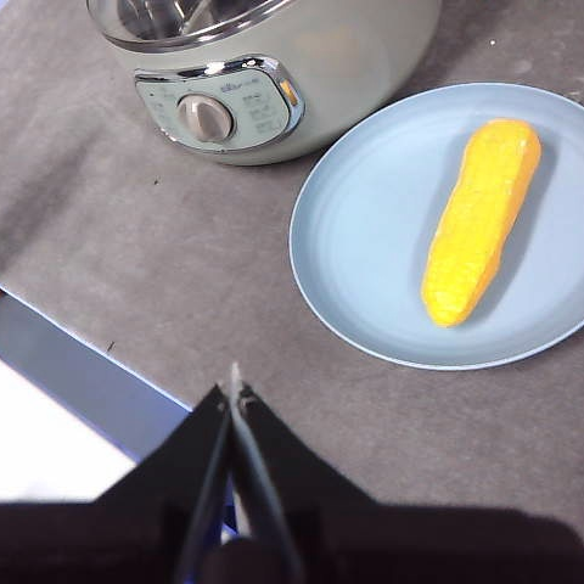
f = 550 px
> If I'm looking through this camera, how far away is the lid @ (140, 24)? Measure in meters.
0.396 meters
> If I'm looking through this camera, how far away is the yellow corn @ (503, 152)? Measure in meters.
0.316 meters
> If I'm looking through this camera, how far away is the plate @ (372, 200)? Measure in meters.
0.381 meters
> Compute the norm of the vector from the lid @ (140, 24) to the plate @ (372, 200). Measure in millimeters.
208 millimeters
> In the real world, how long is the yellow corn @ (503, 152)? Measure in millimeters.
129 millimeters
